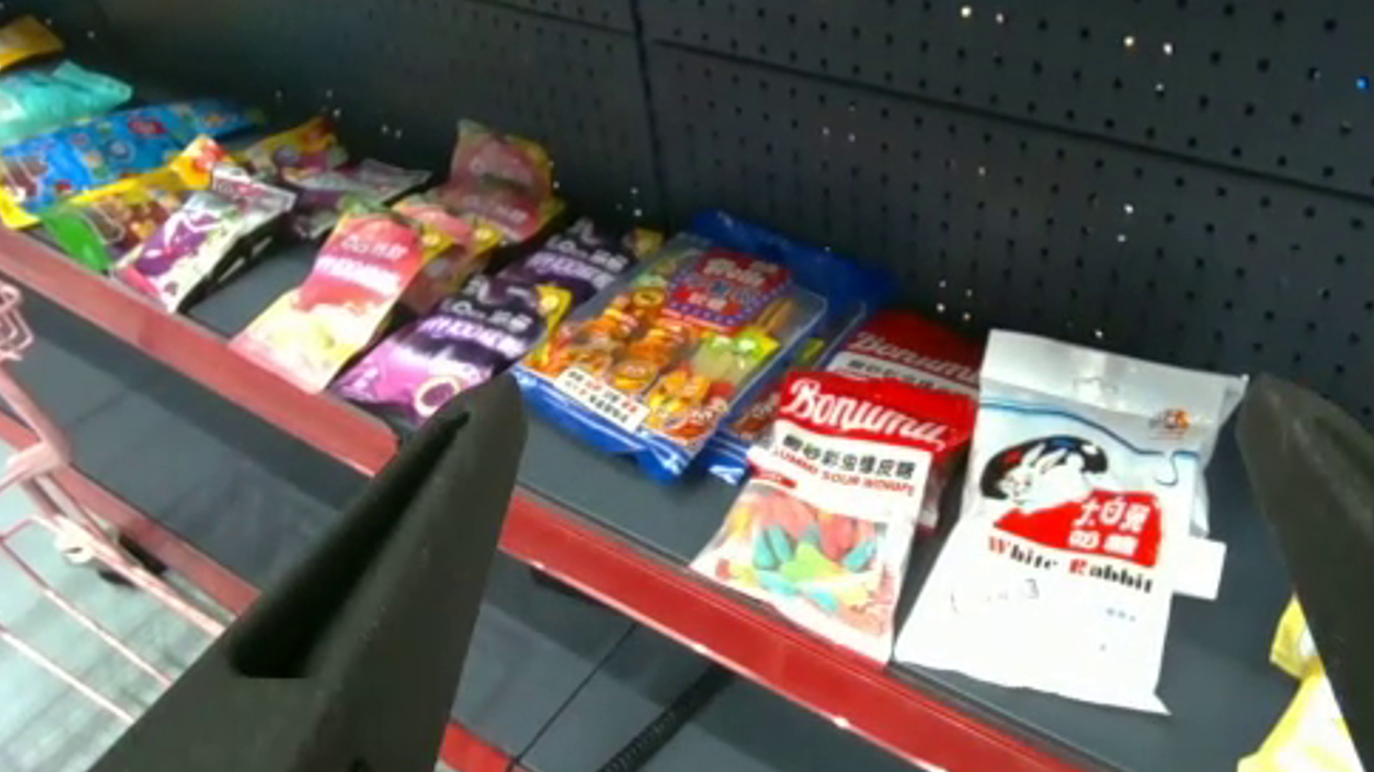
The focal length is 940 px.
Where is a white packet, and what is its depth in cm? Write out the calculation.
Location: (1040, 614)
Endpoints: (964, 494), (1185, 546)
Apparent size = √((1185 - 964)² + (546 - 494)²) = 227 px
Actual size ≈ 12.3 cm
Depth = focal length × actual size / apparent size = 940 × 12.3 / 227 = 50.9 cm
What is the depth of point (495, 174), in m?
0.863
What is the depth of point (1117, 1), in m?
0.516
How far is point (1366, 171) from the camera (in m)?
0.508
